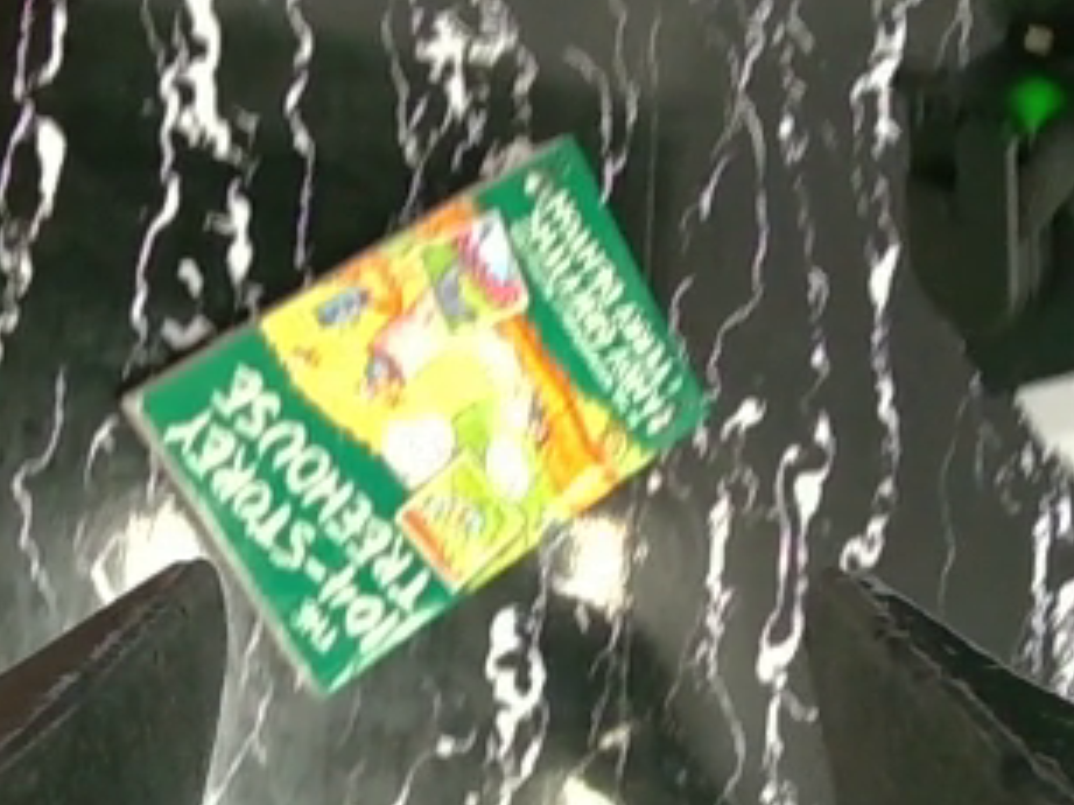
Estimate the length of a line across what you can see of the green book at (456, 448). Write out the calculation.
Real size: about 12.9 cm
Edge pixels: (345, 268), (522, 554)
Size in the image = sqrt((522 - 345)^2 + (554 - 268)^2) = 336 px
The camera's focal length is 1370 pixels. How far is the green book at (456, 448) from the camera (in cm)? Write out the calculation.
Depth = focal length * real size / size in the image = 1370 * 12.9 / 336 = 52.6 cm
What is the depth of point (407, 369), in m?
0.512
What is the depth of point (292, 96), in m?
0.521
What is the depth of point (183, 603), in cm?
13.2
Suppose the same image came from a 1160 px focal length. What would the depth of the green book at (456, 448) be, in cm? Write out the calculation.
Depth = focal length * real size / size in the image = 1160 * 12.9 / 336 = 44.5 cm
